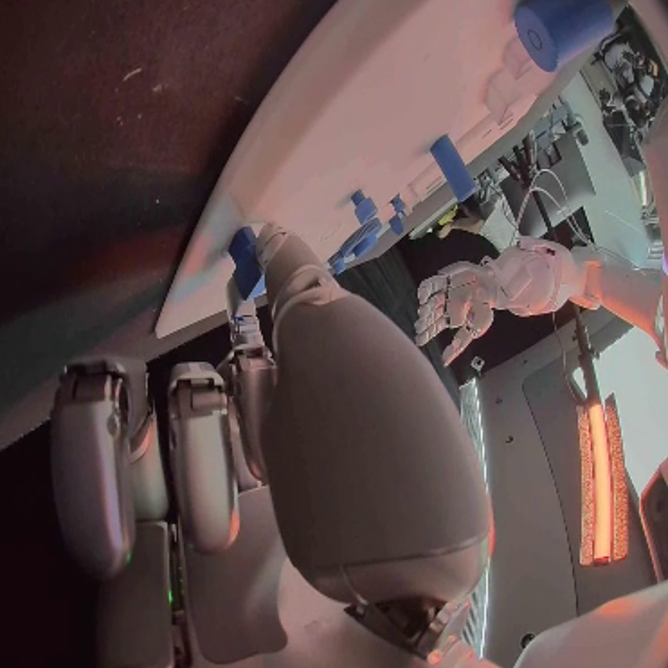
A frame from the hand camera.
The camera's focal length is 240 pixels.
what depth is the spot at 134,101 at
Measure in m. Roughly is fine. 0.04
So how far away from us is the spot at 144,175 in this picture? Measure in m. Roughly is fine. 0.06
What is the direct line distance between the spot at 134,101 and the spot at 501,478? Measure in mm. 2146
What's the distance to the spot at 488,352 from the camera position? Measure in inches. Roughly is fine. 93
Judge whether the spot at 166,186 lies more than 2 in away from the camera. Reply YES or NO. YES.
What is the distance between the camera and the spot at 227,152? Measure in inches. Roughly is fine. 3
